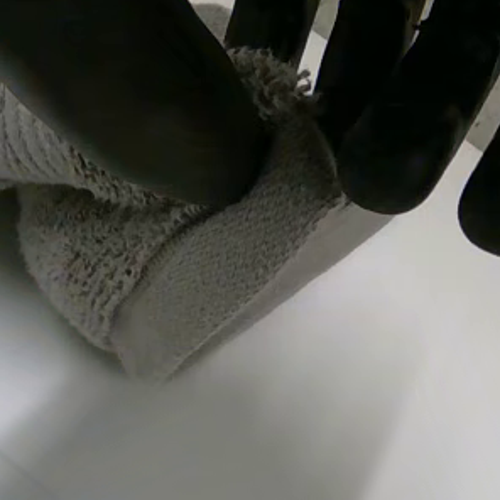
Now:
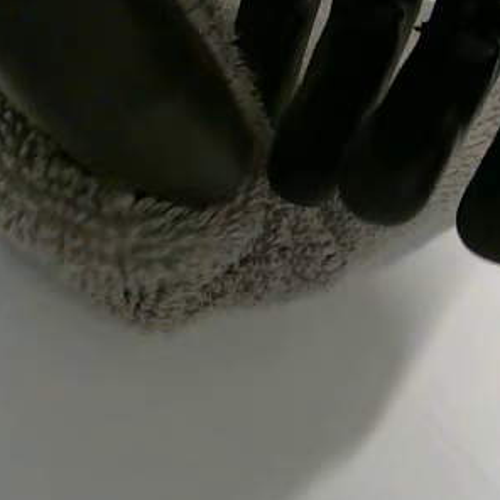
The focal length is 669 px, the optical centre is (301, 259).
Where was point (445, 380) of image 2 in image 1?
[24, 409]
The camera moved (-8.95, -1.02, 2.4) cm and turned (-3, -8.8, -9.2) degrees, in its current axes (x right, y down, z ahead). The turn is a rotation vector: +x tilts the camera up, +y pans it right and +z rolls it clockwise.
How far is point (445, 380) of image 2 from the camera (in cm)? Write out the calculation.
Same point in image 1: (24, 409)
Lens distortion: small
Without the rotation = (24, 409) rotated by (3, 8.8, 9.2) degrees = (123, 331)
Shift in x = 123 − 445 = -322 px
Pixels from centre = 123 − 301 = -178 px
Depth = (focal length × move right − pixels from centre × move ahead) ÷ shift = (669 × (-8.95) − (-178) × 2.4) ÷ (-322) = (-5987.55 − (-427.2)) ÷ (-322) = -5560.35 ÷ (-322) = 17.3 cm
